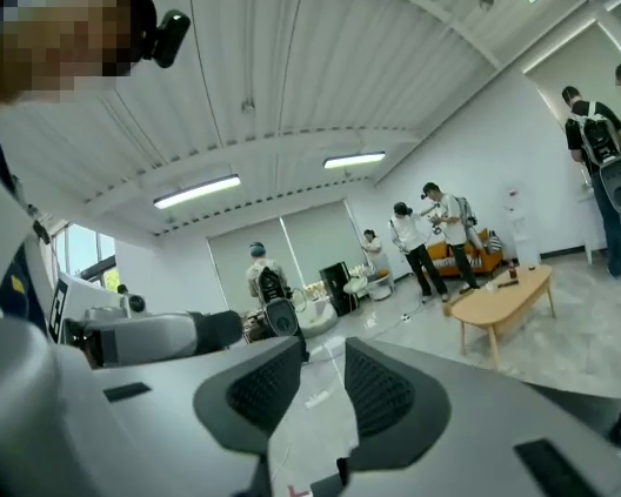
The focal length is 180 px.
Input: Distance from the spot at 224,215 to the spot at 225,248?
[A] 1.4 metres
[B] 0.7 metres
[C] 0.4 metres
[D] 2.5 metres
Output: B
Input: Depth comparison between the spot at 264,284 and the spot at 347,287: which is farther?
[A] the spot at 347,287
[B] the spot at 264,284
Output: A
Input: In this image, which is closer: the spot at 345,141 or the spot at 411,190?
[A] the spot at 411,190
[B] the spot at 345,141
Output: B
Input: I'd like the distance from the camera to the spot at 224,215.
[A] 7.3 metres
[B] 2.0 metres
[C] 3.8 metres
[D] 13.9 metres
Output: C
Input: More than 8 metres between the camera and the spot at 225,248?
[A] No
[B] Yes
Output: A
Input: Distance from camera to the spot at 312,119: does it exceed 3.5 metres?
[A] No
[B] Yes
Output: A
